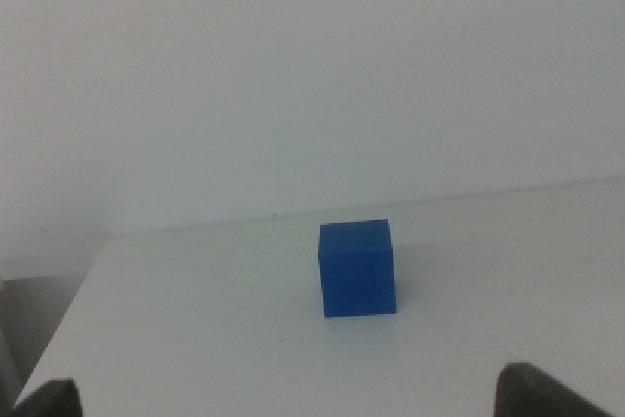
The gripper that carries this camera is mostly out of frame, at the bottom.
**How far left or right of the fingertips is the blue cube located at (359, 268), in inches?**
Right 2.1in

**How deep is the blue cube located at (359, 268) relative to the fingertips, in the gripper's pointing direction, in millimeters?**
318mm

